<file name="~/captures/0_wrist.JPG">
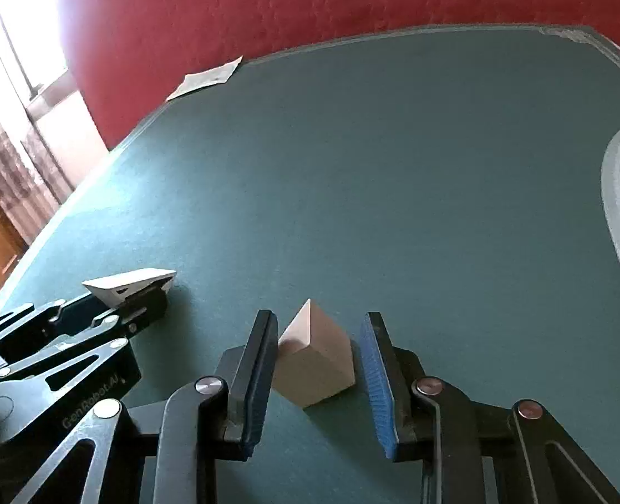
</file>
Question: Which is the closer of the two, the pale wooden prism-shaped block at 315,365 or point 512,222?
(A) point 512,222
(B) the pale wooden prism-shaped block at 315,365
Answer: (B)

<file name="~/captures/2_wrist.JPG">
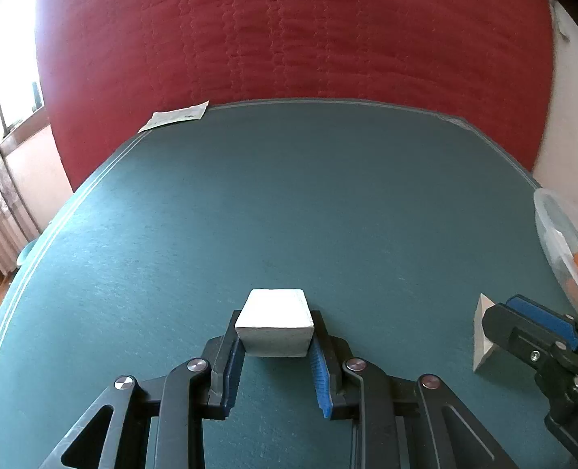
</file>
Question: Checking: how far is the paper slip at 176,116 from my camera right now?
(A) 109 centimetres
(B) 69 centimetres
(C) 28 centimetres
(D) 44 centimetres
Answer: (D)

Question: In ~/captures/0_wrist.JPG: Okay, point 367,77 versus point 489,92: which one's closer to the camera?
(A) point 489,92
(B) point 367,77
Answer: (A)

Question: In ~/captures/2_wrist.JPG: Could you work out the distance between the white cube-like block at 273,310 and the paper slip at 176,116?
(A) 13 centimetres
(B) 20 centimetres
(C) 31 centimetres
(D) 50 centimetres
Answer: (D)

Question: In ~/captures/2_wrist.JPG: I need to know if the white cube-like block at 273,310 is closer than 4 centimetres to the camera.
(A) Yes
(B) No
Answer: (B)

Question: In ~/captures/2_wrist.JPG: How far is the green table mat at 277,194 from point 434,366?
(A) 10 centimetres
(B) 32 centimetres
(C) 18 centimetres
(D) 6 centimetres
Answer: (C)

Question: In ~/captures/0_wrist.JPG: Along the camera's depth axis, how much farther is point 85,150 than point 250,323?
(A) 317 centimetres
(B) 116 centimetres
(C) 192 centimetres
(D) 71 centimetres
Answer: (B)

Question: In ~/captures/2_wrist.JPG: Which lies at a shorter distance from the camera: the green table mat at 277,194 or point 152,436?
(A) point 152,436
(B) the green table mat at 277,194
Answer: (A)

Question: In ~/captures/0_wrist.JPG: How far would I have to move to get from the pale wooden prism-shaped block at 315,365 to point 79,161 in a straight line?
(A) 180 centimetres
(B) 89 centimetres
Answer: (A)

